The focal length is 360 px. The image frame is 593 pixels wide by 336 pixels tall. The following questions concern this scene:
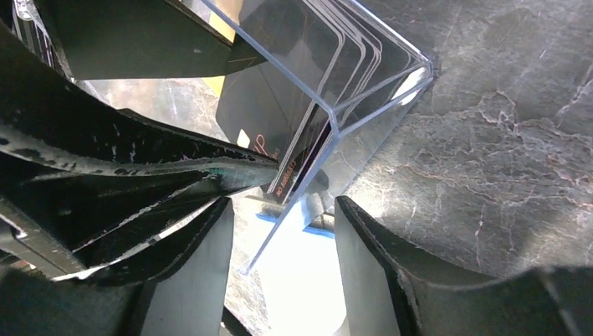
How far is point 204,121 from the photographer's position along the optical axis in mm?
240

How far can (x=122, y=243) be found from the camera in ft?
0.410

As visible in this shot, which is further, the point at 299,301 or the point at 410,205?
the point at 299,301

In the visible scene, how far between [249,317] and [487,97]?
27.0 cm

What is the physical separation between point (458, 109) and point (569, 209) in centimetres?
4.7

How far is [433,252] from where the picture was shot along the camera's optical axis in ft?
0.525

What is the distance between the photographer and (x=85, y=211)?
0.106 metres

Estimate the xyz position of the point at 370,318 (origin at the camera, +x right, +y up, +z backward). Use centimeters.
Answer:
(1.7, -3.5, -8.6)

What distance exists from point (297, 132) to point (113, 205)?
91 mm

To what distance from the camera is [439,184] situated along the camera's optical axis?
14.5 centimetres

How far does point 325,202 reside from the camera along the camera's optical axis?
0.629 feet

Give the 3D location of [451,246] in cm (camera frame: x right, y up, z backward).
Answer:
(6.5, -3.3, -15.3)

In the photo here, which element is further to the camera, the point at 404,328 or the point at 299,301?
the point at 299,301

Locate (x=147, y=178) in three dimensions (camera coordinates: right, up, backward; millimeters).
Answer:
(-47, -3, -111)

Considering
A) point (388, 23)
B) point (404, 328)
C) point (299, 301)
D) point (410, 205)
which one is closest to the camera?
point (404, 328)

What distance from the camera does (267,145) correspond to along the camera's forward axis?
195mm

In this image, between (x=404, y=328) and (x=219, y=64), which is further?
(x=219, y=64)

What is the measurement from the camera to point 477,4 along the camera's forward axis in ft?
0.365

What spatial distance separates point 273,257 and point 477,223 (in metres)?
0.142

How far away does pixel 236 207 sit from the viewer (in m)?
0.256

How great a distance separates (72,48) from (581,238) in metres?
0.192

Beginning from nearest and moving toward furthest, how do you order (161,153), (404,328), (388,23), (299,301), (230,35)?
(404,328)
(161,153)
(388,23)
(230,35)
(299,301)
